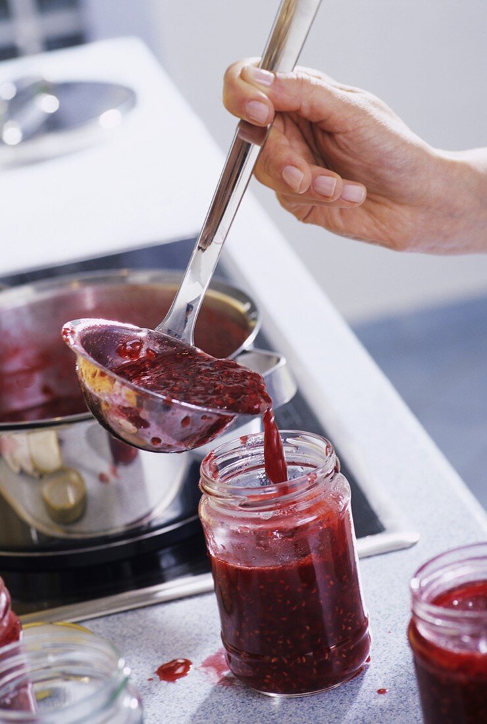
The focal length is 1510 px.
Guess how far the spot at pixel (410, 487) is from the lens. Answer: Looks like 86.9 cm.
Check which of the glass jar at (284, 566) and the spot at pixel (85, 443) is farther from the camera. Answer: The farther one is the spot at pixel (85, 443).
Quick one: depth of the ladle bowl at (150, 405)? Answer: Roughly 70.9 cm from the viewpoint.
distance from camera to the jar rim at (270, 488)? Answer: It's about 69.5 cm away.
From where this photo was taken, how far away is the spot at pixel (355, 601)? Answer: Close to 72.0 cm.
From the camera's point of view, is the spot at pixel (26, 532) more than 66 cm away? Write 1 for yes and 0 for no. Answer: 1
